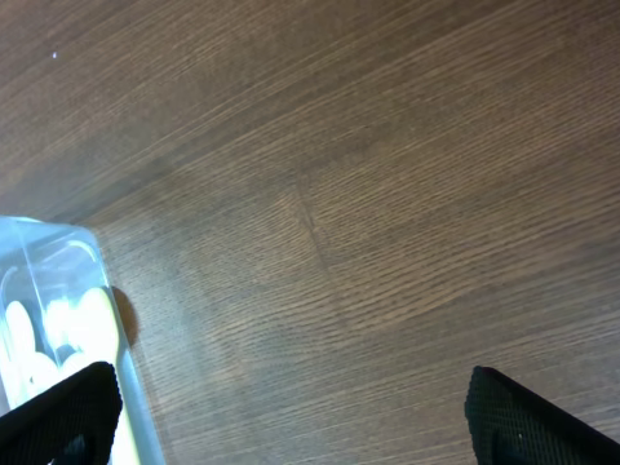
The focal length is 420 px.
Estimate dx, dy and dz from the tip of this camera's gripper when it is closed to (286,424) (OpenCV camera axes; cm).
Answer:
(-1.1, 8.6, 16.7)

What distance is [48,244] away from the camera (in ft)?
1.008

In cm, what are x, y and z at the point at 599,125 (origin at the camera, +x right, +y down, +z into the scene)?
(15.2, -5.6, 22.4)

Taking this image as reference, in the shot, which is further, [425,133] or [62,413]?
[425,133]

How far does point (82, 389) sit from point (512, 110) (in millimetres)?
241

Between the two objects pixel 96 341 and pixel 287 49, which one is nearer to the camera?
pixel 287 49

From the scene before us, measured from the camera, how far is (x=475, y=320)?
0.775ft

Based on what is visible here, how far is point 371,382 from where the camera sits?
0.249m

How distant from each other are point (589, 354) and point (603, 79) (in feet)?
0.472

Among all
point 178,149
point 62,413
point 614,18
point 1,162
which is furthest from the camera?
point 1,162

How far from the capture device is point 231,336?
0.272 m

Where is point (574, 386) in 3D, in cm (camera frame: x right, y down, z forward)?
(13.8, 8.1, 22.4)

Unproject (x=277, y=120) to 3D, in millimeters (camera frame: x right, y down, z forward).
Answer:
(-21, -72, 268)

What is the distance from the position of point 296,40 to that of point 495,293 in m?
0.194

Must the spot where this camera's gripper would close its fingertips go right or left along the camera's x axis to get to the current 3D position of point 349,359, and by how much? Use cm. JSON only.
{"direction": "right", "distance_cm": 2.8}

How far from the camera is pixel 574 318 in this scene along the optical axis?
22.5 centimetres

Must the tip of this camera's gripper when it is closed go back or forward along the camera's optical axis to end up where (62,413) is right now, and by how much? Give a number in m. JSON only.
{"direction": "back", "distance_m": 0.024}

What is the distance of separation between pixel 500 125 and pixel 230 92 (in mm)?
167

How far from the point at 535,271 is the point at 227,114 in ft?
0.682

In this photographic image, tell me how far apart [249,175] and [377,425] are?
0.565ft

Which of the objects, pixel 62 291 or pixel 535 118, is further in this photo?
pixel 62 291

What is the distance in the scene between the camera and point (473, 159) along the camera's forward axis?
23.9cm

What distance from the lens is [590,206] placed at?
0.224 meters

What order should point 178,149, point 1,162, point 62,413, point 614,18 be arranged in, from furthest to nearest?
point 1,162 > point 178,149 > point 614,18 > point 62,413

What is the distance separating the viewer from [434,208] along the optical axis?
0.798ft

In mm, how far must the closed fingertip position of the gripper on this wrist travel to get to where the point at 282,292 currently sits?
170

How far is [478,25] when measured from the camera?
0.787 ft
